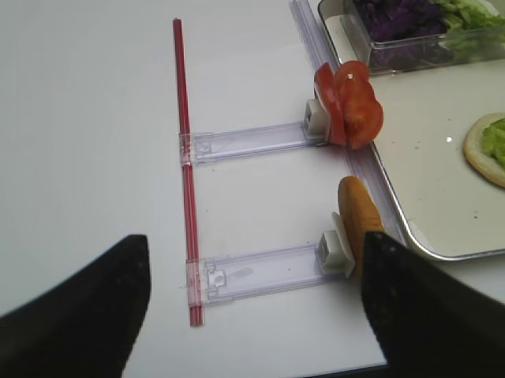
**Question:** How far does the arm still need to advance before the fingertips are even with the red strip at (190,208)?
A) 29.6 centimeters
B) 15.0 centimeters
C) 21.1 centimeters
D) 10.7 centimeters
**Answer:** C

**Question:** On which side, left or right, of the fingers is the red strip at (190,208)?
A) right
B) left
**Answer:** B

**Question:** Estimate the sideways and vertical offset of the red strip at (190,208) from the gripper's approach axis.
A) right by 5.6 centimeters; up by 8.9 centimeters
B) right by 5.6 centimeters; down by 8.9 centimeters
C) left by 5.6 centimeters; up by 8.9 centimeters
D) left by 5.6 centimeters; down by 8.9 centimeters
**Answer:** D

